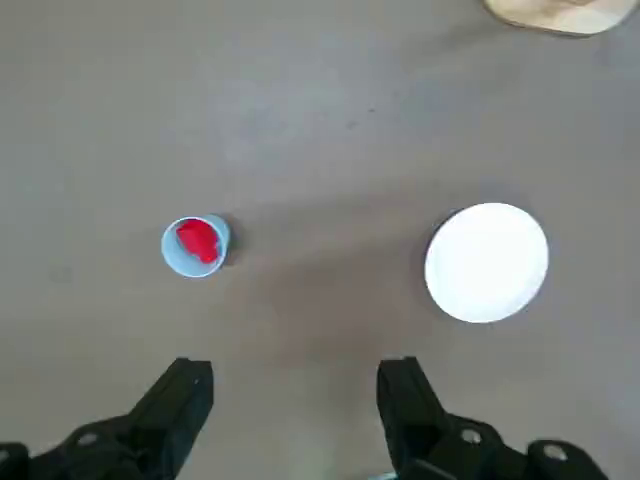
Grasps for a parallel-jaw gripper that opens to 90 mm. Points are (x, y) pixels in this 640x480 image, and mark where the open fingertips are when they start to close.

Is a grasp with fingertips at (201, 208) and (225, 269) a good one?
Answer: Yes

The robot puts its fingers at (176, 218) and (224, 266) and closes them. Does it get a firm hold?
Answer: Yes

